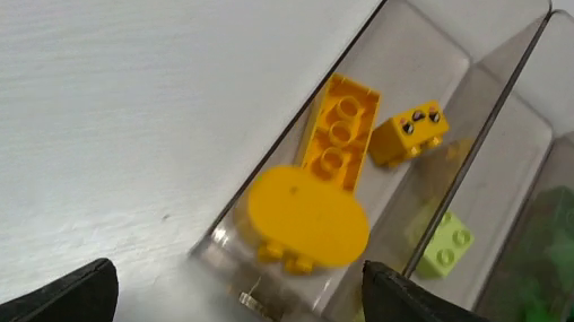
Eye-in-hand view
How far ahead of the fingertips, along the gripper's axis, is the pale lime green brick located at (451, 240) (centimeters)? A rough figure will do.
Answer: About 7 centimeters.
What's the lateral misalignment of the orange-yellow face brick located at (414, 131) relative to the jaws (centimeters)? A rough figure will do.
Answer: 9 centimeters right.
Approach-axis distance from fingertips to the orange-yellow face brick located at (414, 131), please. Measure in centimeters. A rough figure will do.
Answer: About 11 centimeters.
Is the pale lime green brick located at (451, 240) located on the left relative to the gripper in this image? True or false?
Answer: False.
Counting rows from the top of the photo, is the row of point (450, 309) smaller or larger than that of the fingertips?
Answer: Larger.
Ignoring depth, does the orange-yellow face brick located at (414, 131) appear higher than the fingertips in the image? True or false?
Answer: True.
